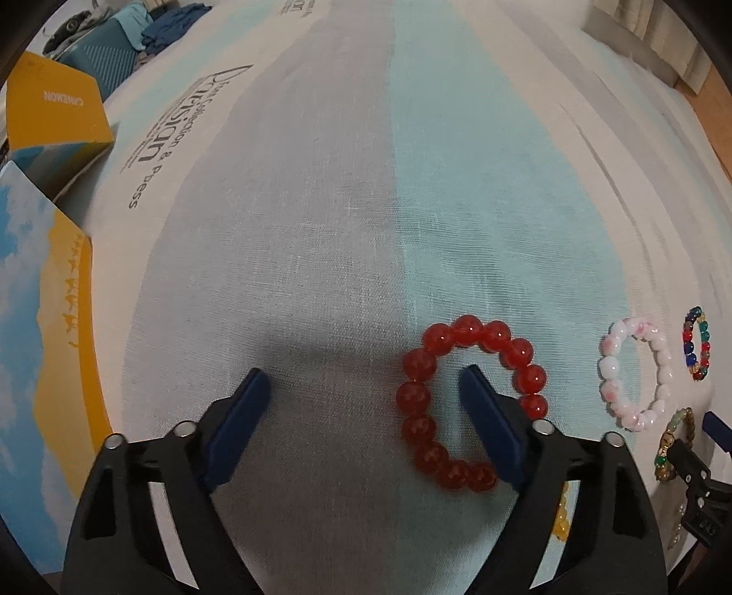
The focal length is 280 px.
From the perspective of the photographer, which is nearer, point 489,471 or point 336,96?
point 489,471

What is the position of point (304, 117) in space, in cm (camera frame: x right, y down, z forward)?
(-4.6, -14.0, 18.0)

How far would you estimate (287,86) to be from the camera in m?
0.206

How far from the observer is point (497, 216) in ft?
0.456

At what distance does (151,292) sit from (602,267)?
26.9cm

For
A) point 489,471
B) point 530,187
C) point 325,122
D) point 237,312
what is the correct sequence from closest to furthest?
point 489,471
point 237,312
point 530,187
point 325,122

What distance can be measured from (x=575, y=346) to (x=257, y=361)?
15.2 centimetres

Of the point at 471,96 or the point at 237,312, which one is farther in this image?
the point at 471,96

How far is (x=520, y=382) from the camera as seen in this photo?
4.21 inches

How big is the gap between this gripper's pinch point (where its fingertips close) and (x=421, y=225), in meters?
0.079

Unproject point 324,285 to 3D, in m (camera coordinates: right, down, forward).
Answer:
(-0.018, -0.007, 0.127)

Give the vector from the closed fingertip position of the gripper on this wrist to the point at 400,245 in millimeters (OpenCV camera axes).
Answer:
(18, -62, 3)

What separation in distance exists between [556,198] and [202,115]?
1.034ft

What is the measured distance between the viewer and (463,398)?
0.341 feet

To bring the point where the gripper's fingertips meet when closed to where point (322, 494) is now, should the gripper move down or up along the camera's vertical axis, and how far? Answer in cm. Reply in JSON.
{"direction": "down", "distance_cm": 4.4}

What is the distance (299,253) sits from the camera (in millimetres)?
133

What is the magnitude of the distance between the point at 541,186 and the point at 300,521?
23.0 cm

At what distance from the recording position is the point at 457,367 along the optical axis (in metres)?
0.112

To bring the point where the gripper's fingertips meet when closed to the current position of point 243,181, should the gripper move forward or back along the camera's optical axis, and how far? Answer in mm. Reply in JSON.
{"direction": "forward", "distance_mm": 24}

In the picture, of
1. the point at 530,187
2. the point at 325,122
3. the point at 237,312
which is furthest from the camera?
the point at 325,122

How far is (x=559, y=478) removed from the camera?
0.047 metres

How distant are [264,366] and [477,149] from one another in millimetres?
185

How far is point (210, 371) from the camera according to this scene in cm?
11.3

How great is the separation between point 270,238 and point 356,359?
0.076m

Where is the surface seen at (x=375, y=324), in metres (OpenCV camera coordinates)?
(0.005, 0.010, 0.120)

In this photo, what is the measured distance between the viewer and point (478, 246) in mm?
132
